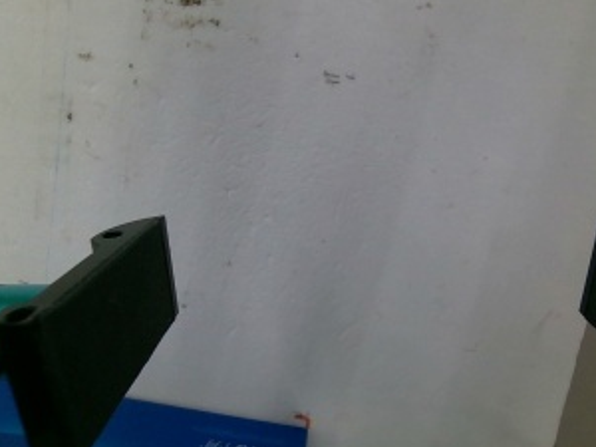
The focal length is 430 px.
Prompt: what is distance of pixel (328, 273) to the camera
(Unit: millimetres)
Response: 233 millimetres

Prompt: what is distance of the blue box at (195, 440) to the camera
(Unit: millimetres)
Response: 235 millimetres

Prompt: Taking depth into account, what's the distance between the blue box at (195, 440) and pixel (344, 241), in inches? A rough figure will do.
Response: 5 inches

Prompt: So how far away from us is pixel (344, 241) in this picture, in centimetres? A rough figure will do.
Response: 23 centimetres

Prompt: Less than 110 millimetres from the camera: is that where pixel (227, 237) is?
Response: no

